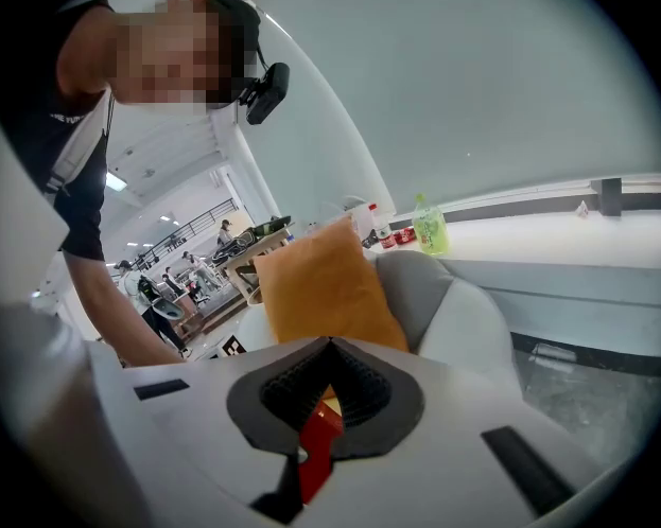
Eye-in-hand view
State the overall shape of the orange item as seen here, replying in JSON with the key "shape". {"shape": "square"}
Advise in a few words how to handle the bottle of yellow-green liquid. Grip its body gently, keep upright.
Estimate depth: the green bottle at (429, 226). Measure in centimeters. Approximately 43.7 centimetres.
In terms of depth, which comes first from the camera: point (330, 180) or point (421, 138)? Point (421, 138) is closer.
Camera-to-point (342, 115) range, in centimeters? It's roughly 63.3 centimetres from the lens.
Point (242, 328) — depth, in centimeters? 55.3 centimetres or so.
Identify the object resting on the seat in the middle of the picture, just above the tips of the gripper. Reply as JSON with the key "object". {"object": "cushion"}
